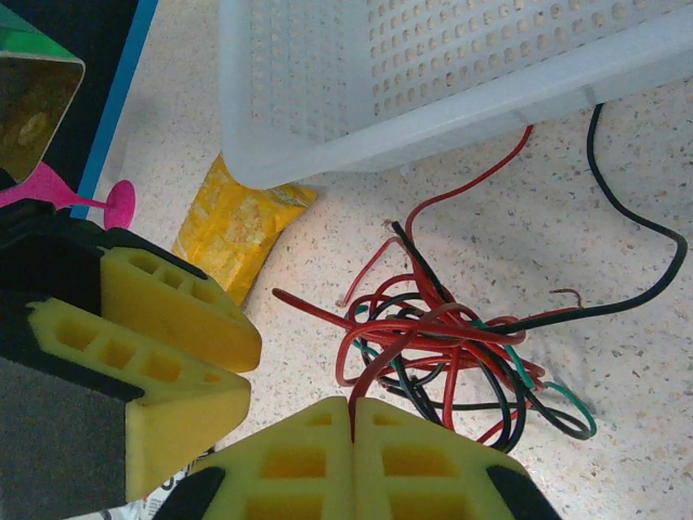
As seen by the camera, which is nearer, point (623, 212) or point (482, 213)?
point (623, 212)

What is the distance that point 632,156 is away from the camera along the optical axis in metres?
0.218

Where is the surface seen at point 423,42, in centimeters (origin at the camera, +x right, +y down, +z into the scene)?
(5.3, -15.4, 29.3)

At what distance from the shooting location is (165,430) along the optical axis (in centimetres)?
10.6

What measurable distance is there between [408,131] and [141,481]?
151mm

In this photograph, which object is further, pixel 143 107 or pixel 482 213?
pixel 143 107

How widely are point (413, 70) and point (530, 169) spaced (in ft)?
0.366

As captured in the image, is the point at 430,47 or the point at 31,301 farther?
the point at 430,47

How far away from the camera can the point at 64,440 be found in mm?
100

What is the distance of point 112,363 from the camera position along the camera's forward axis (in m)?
0.111

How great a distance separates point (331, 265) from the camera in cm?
32.2

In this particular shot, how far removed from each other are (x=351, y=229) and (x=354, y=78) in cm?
11.3

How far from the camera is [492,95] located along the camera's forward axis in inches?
6.15

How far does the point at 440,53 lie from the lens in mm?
284

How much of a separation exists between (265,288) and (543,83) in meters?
0.268

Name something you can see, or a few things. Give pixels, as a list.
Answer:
- black strand (592, 135)

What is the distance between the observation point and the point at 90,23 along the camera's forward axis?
1.874ft

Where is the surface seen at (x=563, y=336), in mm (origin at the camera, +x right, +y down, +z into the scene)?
(116, 39, 226)
